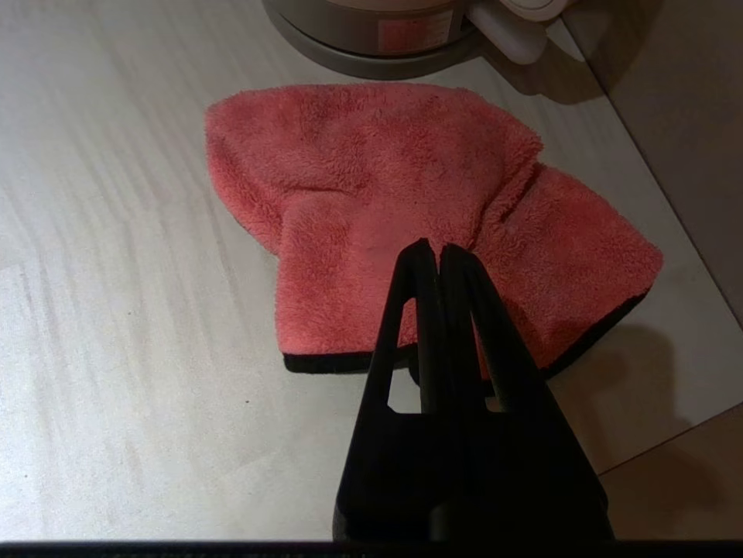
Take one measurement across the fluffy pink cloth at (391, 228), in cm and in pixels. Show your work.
Actual span: about 17.8 cm
Opposite edges: (242, 225), (639, 233)
Span in the image = sqrt((639 - 242)^2 + (233 - 225)^2) = 397 px
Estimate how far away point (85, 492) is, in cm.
21.6
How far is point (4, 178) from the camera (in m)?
0.247
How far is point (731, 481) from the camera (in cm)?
22.4
